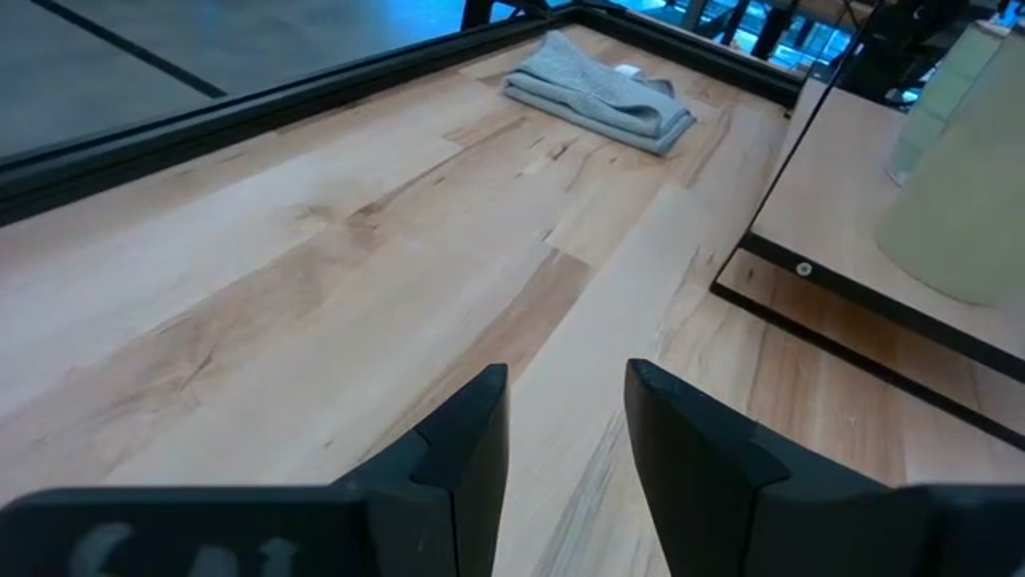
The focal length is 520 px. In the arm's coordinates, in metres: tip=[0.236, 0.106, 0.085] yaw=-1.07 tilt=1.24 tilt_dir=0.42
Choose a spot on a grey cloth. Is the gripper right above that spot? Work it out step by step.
Grey cloth: pixel (625, 106)
Where the gripper would land: (482, 572)
Error right in the image ≈ 0.098 m
Error up in the image ≈ 0.379 m
Image right, in the arm's axes = (cos(yaw), sin(yaw)) = (cos(-1.07), sin(-1.07)) = (0.480, -0.877)
Image up, in the arm's axes = (-sin(yaw), cos(yaw)) = (0.877, 0.480)
Move = error right · image right + error up · image up = 0.098 · (0.480, -0.877) + 0.379 · (0.877, 0.480) = (0.379, 0.096) m
New position = tip + move = (0.236, 0.106) + (0.379, 0.096) = (0.615, 0.202) m
Length of the move = √(0.379² + 0.096²) = 0.391 m
Lined up (within 0.02 m)? 0.391 ≥ 0.02, so no
